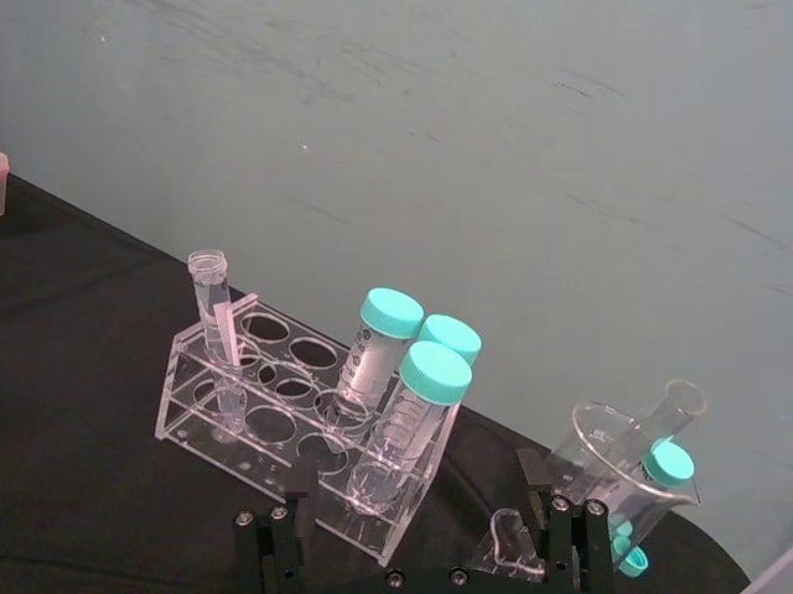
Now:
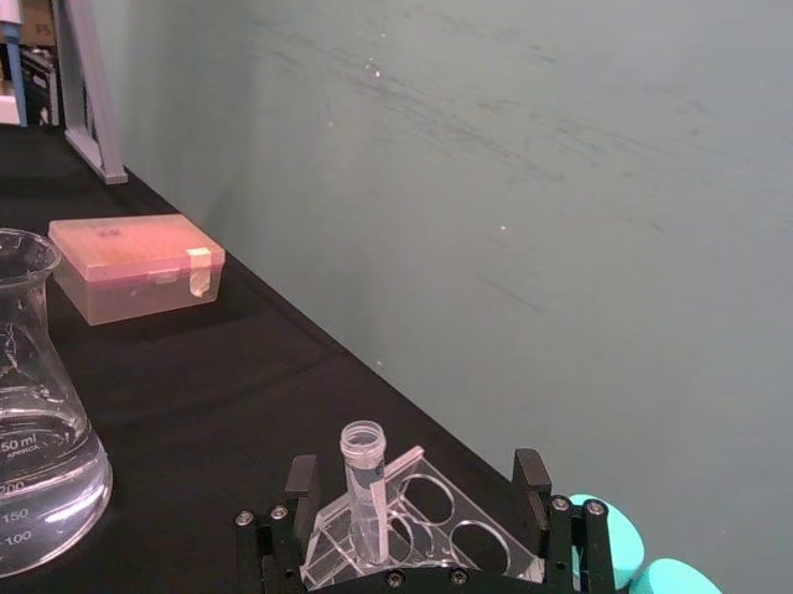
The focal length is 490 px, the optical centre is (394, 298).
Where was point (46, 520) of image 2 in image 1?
out of view
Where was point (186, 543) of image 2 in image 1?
[38, 412]
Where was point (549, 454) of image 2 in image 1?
hidden
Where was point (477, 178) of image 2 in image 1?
[275, 99]
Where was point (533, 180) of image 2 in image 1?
[327, 99]
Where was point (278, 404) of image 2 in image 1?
[105, 300]
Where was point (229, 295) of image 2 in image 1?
[19, 210]
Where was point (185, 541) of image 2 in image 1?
[36, 411]
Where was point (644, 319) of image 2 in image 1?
[430, 218]
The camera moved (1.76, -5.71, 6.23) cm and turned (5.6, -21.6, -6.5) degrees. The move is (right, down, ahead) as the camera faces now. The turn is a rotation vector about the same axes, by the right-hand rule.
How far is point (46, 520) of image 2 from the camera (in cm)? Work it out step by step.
Same point in image 1: out of view, so can't triangulate
Depth: about 22.2 cm
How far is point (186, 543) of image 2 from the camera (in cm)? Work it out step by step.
Same point in image 1: (38, 412)
Lens distortion: small
With the camera's turn undone = (38, 412) rotated by (-5.6, 21.6, 6.5) degrees = (253, 414)
Disparity in y = 414 - 543 = -129 px
Pixels from centre = 414 - 298 = 116 px
Depth = (focal length * move down - pixels from centre * move ahead) / disparity = (490 * (-5.71) - 116 * 6.23) / (-129) = (-2797.9 - 722.68) / (-129) = -3520.58 / (-129) = 27.3 cm
